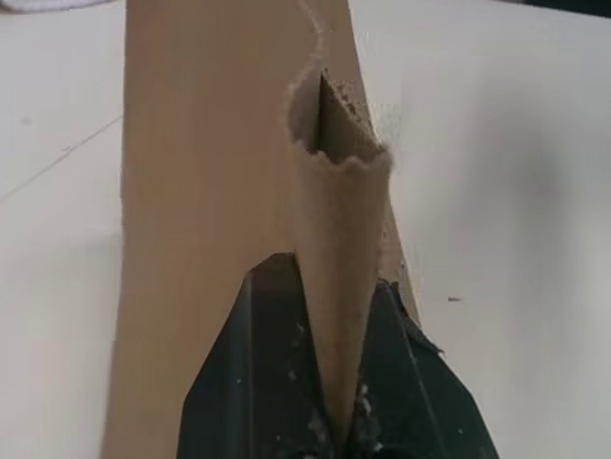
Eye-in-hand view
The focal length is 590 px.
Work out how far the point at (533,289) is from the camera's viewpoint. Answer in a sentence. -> The point at (533,289) sits about 275 mm away.
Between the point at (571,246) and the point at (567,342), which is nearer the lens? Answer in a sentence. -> The point at (567,342) is closer to the camera.
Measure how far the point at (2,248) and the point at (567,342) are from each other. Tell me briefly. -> Looks like 254 mm.
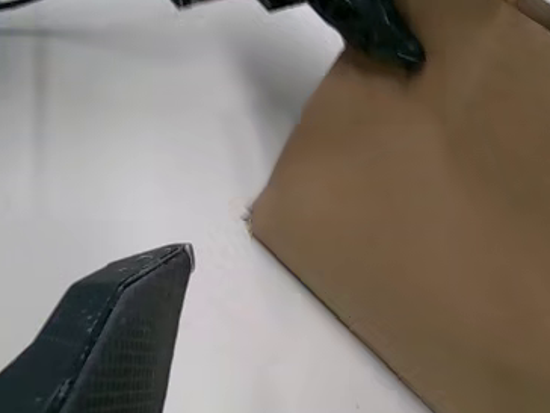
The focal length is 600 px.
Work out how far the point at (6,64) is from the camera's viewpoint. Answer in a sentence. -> The point at (6,64) sits about 340 mm away.
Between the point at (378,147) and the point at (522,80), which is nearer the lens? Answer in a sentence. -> The point at (522,80) is closer to the camera.
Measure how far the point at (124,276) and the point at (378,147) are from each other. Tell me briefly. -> Looks like 160 mm.
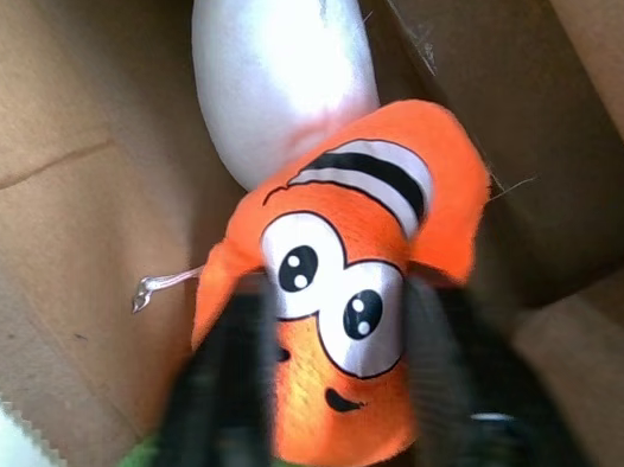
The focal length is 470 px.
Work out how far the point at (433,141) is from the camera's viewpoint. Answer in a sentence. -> The point at (433,141) sits about 111 mm away.
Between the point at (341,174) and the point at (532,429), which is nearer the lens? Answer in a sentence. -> The point at (532,429) is closer to the camera.
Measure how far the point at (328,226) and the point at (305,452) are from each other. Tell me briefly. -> Looks like 45 mm.
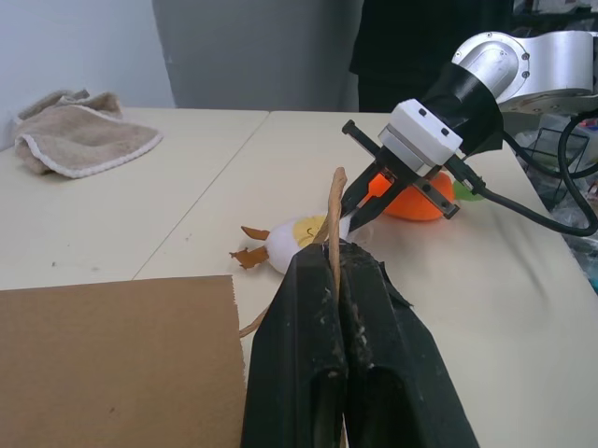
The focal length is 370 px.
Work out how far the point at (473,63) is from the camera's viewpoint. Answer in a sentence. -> The point at (473,63) sits about 267 mm away.
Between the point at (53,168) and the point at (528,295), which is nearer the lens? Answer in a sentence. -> The point at (528,295) is closer to the camera.
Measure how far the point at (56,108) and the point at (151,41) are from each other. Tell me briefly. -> Looks like 392 mm.
